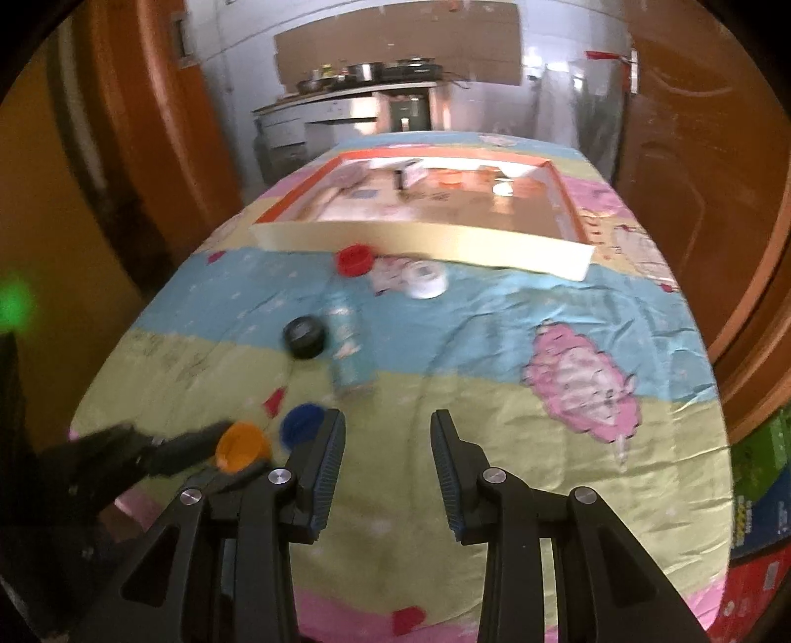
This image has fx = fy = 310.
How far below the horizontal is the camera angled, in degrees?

47°.

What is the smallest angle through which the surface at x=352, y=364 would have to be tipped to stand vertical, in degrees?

86°.

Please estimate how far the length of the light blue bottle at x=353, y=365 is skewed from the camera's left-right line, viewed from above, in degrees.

76°.

